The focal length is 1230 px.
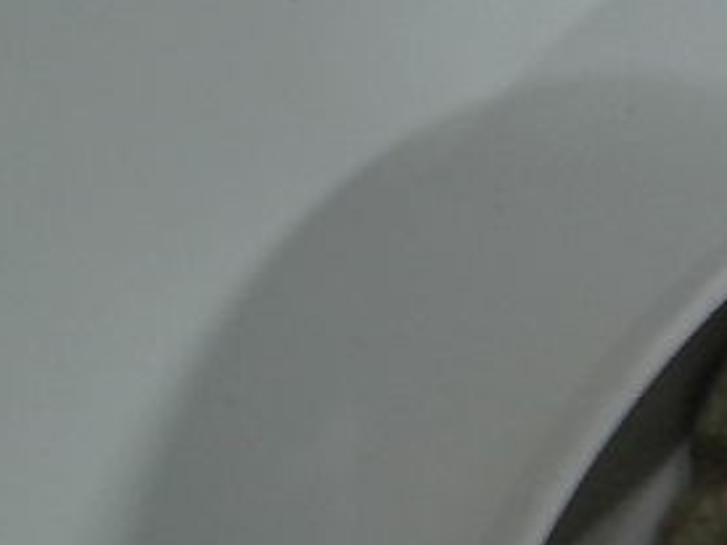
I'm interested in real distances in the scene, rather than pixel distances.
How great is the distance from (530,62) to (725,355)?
5.4 cm

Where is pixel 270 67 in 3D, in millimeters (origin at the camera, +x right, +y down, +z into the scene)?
(-13, -28, 170)

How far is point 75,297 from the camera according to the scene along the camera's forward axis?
0.16m

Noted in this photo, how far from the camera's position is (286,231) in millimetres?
171

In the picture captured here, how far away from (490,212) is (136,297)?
5.8 cm

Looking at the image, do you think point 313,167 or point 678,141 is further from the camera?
point 678,141

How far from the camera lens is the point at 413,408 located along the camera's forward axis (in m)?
0.18

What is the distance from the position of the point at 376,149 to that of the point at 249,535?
5.8 centimetres

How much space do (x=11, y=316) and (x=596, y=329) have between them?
0.09 meters

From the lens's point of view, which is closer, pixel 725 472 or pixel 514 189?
pixel 725 472

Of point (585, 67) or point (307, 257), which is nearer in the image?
point (307, 257)

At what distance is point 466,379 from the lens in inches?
7.35

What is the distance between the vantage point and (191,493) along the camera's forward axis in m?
0.16

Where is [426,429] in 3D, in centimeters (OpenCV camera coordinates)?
(0.9, 2.3, 18.3)

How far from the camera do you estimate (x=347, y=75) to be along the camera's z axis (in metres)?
0.18

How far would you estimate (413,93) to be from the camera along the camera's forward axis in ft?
0.59

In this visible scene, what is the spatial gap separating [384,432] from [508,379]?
0.076 ft

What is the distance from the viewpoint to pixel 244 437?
16.8 cm

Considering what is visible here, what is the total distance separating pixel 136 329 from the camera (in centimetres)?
16.0

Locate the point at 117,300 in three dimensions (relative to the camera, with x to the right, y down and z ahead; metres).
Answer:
(-0.032, 0.004, 0.159)
